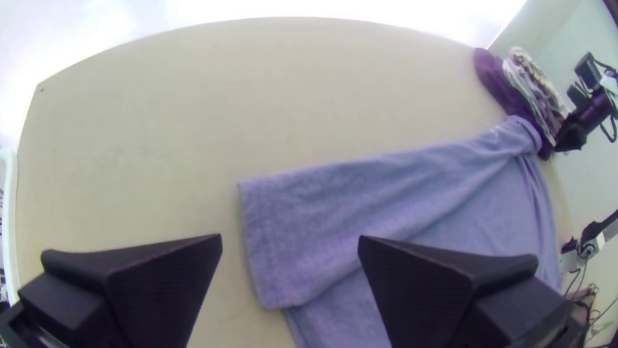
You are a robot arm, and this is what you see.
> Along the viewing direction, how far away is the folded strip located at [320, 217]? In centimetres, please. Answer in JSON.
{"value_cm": 19.7}
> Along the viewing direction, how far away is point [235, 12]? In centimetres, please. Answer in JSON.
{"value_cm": 38.2}
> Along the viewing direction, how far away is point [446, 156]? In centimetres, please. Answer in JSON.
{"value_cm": 25.6}
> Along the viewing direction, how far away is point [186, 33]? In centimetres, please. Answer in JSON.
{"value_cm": 26.3}
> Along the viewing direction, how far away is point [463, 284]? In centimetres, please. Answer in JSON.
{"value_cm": 4.8}
